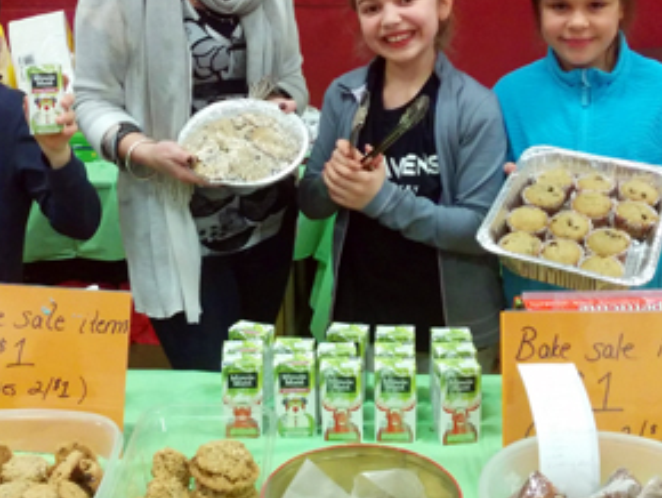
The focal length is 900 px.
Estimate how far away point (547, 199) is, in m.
1.57
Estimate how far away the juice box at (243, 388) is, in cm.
123.8
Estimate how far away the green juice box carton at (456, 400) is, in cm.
124.7
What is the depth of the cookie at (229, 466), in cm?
113.5
